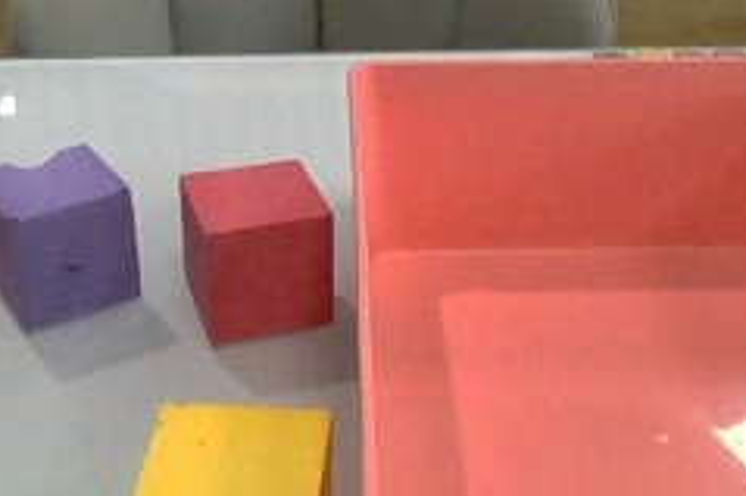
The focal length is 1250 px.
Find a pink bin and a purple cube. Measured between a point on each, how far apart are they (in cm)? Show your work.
Pink bin: pixel (706, 332), depth ≈ 57.8 cm
Purple cube: pixel (54, 219), depth ≈ 56.7 cm
Gap across the image ≈ 30.6 cm
Depth gap = 57.8 − 56.7 = 1.1 cm
Straight-line distance = √(gap across the image² + depth gap²) = √(30.6² + 1.1²) = 30.6 cm
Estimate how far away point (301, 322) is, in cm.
58.5
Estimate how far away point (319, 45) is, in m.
1.113
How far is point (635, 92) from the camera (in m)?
0.602
